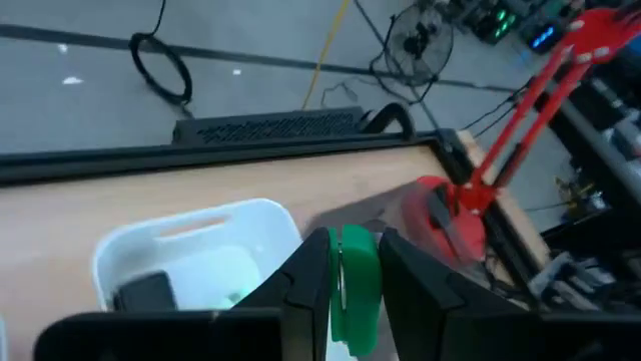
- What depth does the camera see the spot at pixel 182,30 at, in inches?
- 66.9 in
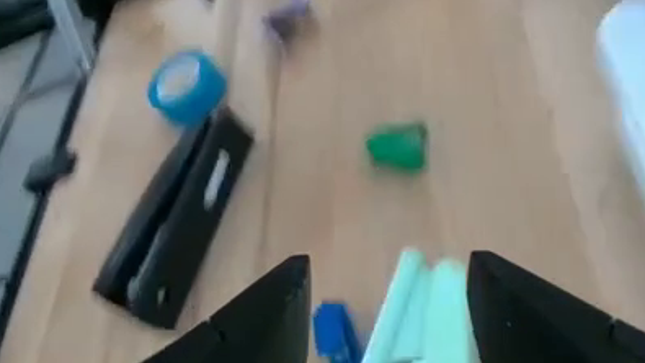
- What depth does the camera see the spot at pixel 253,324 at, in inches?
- 2.9 in
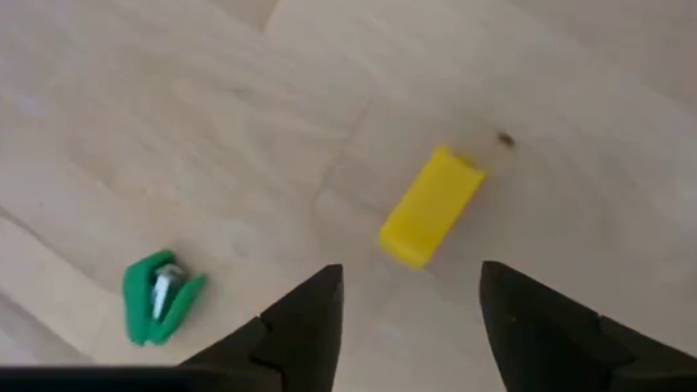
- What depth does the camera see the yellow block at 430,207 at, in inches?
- 5.1 in
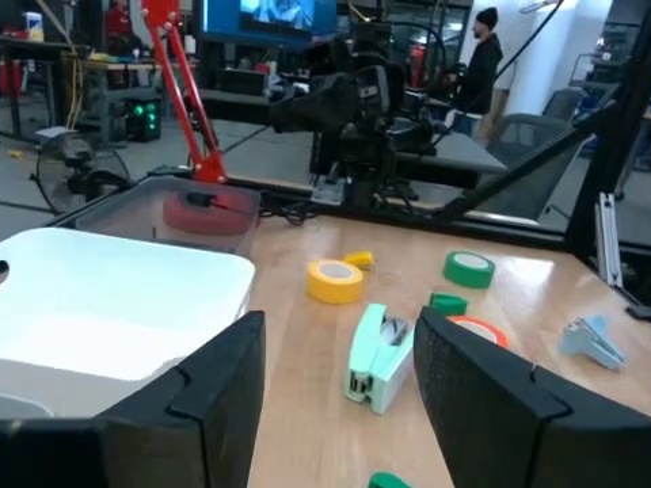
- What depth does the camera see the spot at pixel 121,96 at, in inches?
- 164.6 in
